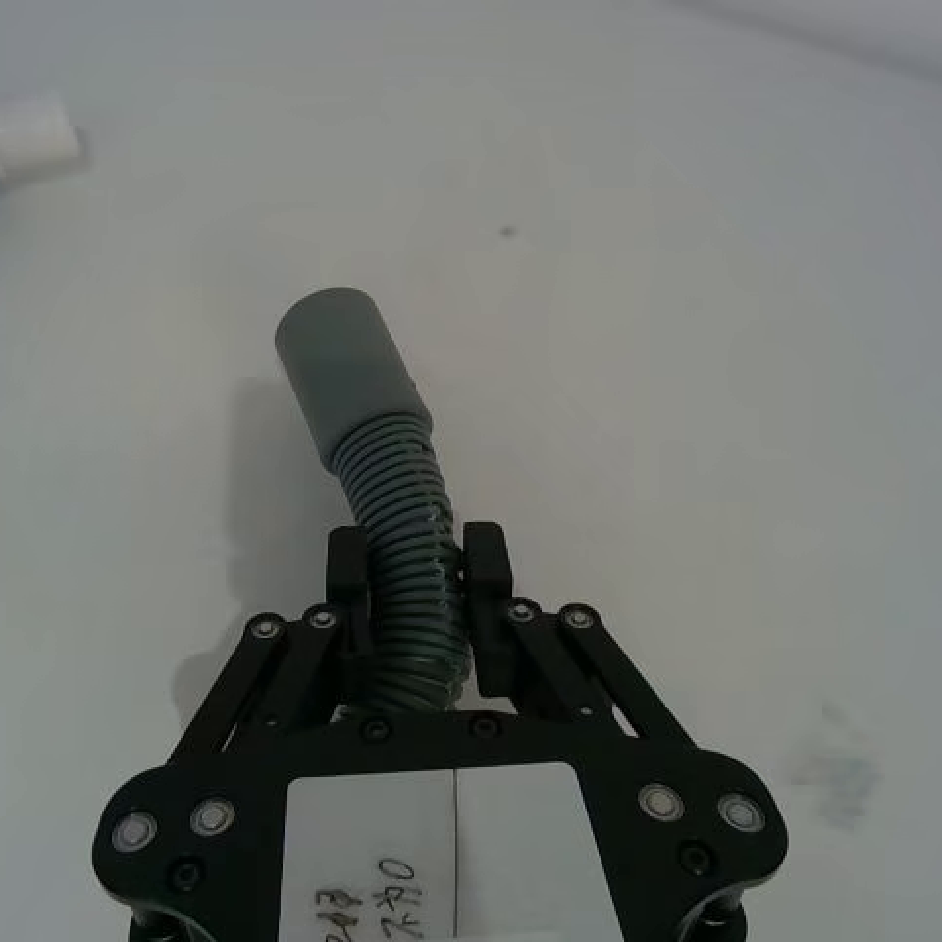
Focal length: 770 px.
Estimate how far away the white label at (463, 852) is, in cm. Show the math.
Real size ≈ 4.0 cm
Endpoints: (285, 852), (599, 852)
Size in the image = 599 - 285 = 314 px
Depth = focal length × real size / size in the image = 770 × 4.0 / 314 = 9.8 cm
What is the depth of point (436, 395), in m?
0.20
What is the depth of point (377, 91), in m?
0.24
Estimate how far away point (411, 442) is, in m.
0.17
